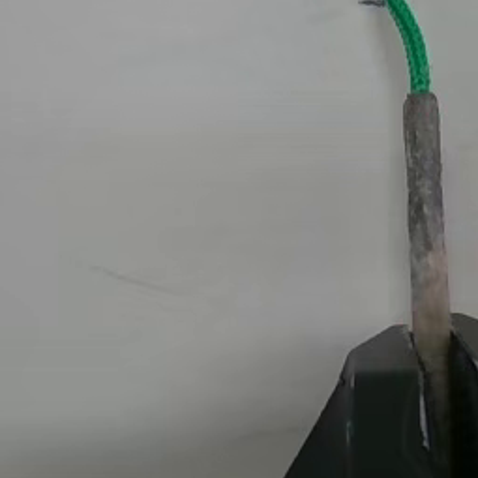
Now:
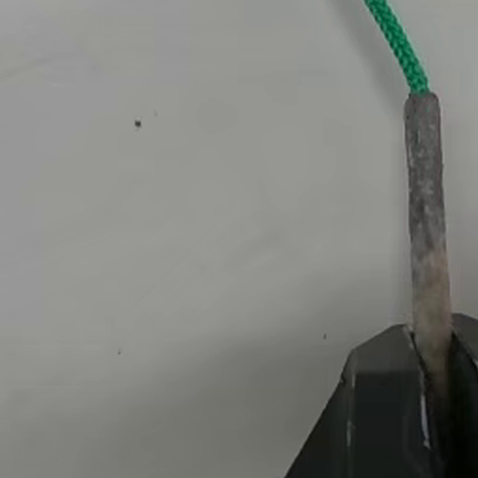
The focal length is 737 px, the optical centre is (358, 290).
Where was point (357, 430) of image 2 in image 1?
on the gripper
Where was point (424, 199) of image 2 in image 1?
moved
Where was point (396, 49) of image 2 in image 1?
moved
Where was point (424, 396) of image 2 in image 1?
on the gripper
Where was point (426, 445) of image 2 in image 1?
on the gripper
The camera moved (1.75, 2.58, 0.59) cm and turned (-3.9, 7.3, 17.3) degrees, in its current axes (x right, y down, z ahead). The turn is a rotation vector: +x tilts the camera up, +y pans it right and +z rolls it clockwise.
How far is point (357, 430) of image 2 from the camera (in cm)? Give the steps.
Match in image 1: it moves with the camera, so can't triangulate
Depth ≈ 7.0 cm
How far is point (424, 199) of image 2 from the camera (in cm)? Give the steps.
Match in image 1: it moved, so can't triangulate
Depth ≈ 9.3 cm
